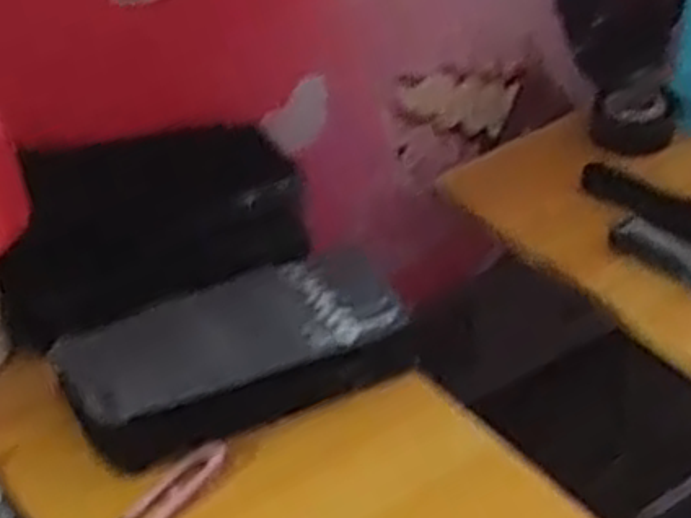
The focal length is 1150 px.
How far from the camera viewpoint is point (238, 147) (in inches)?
30.92

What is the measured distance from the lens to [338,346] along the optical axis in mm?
684

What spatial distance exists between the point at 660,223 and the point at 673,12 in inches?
8.01

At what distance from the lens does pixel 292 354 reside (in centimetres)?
67.0

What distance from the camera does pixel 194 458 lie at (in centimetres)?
65.1

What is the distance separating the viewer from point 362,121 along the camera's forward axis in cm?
92.2

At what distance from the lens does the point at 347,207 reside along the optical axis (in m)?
0.942

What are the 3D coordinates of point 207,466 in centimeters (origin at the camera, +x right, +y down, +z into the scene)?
(-7.9, 11.9, 64.4)

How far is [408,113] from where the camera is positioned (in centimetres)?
96.2

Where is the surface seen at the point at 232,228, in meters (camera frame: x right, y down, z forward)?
(-0.077, -0.019, 0.792)

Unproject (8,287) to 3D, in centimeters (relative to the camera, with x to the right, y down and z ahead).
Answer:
(-21.2, 1.9, 72.5)

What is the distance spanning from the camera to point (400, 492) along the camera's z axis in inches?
26.72

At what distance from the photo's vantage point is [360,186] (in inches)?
37.27
